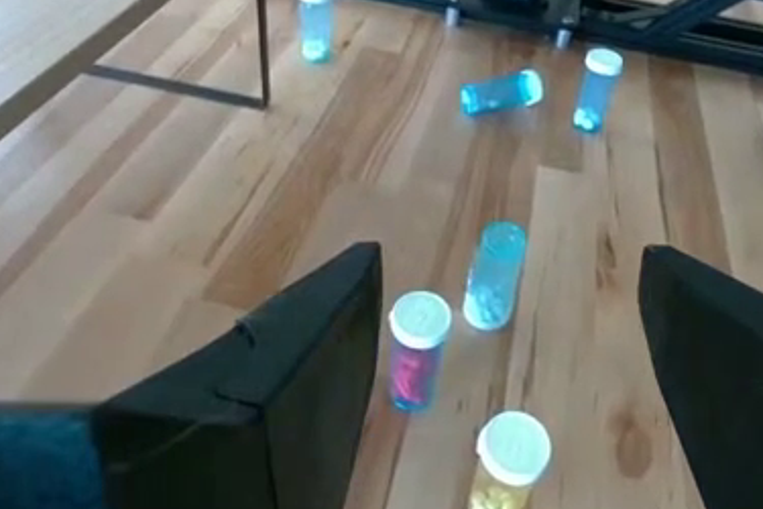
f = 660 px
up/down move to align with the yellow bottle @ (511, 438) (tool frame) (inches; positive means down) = 5
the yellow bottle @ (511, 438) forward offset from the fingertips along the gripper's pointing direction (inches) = 4
